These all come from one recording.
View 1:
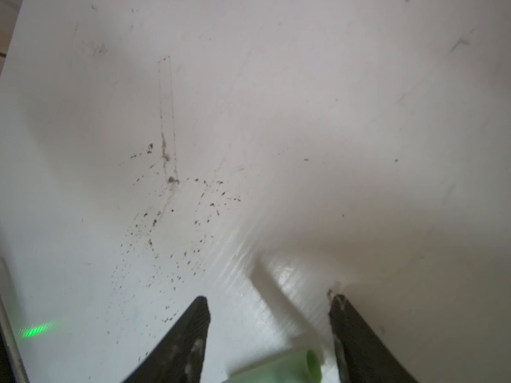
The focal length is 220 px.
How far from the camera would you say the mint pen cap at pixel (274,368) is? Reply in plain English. The mint pen cap at pixel (274,368) lies at roughly 10.5 centimeters from the camera.
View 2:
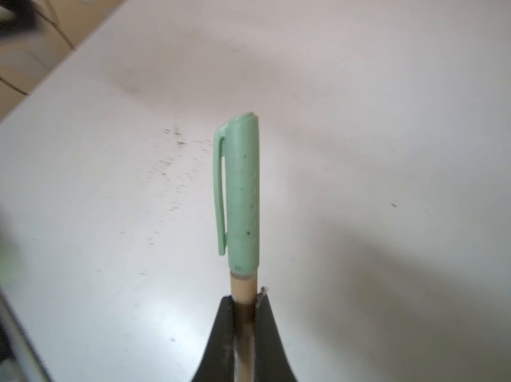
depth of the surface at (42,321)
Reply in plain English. Measured from the camera, the surface at (42,321) is 22.6 centimeters away.
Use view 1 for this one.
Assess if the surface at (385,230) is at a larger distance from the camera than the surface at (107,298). no
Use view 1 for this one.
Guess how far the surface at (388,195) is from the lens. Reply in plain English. Relative to the camera, the surface at (388,195) sits at a depth of 8.6 centimeters.
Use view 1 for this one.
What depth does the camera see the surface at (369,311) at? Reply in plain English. The surface at (369,311) sits 9.0 centimeters from the camera.
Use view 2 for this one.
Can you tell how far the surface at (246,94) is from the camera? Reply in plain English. In camera coordinates, the surface at (246,94) has a depth of 29.3 centimeters.
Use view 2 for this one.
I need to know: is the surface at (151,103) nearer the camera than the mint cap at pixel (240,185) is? no
